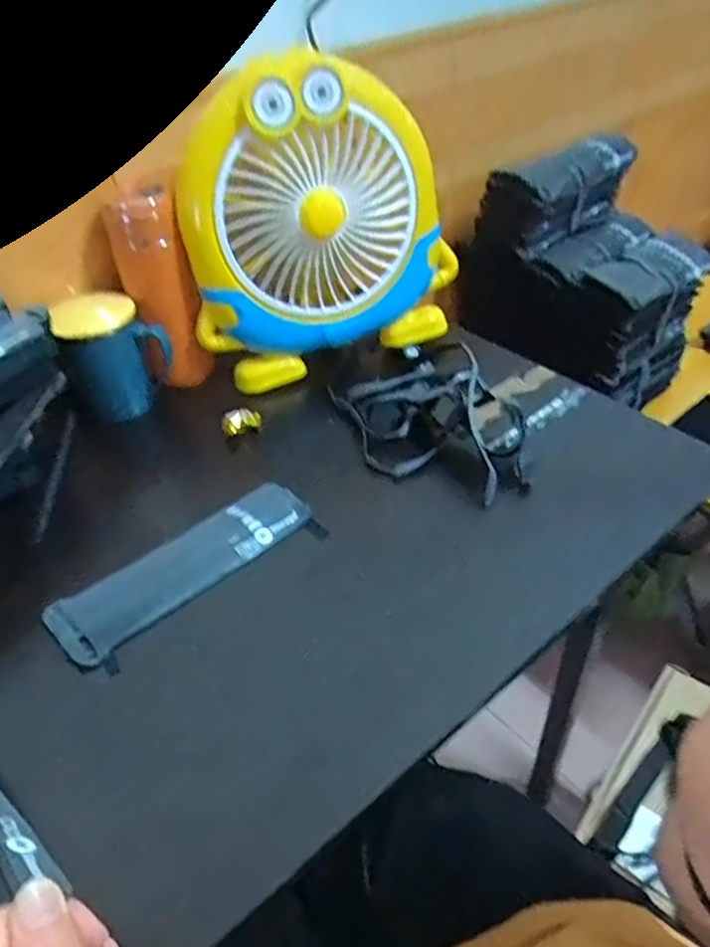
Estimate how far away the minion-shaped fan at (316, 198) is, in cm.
62.4
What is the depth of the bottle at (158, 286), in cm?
63.3
